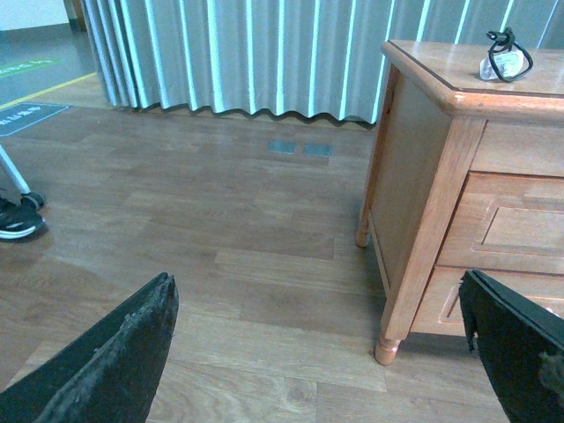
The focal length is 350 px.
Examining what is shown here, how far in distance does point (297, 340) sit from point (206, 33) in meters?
1.650

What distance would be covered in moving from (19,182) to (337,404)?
1148 millimetres

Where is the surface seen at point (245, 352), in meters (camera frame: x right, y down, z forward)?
(-0.073, 0.277, 0.709)

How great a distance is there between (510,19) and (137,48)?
184.8cm

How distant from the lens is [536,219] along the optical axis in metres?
0.464

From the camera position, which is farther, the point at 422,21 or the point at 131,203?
the point at 422,21

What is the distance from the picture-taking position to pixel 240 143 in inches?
67.44

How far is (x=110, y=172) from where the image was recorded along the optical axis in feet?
4.607

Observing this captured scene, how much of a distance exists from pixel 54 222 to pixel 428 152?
43.09 inches

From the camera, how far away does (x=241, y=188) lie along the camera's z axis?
132.2cm

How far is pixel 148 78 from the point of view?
1.982 meters

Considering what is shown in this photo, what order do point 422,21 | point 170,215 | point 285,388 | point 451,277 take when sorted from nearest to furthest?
point 451,277
point 285,388
point 170,215
point 422,21

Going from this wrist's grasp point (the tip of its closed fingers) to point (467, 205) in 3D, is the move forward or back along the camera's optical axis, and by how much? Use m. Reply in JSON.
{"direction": "forward", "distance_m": 0.352}

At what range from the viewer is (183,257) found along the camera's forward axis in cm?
96.1

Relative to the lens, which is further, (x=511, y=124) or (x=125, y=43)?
(x=125, y=43)

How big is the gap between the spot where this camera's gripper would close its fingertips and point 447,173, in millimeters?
387

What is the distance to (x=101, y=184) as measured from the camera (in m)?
1.313

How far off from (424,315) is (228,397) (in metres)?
0.372

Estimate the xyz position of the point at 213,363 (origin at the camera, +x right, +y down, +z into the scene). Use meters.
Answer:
(-0.134, 0.290, 0.688)

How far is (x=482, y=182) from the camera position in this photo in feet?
1.428

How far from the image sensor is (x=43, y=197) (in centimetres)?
119.0

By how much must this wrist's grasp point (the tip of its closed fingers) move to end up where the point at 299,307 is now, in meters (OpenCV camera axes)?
(0.030, 0.195, 0.715)

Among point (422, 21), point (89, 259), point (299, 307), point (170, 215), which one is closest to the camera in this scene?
point (299, 307)

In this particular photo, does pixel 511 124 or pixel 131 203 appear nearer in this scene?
pixel 511 124

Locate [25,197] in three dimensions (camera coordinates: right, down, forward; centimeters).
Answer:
(-81.2, -5.8, 110.6)

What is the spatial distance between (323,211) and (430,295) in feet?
2.152

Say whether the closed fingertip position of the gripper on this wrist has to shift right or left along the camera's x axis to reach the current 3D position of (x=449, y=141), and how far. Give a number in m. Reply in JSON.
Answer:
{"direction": "right", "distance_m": 0.187}
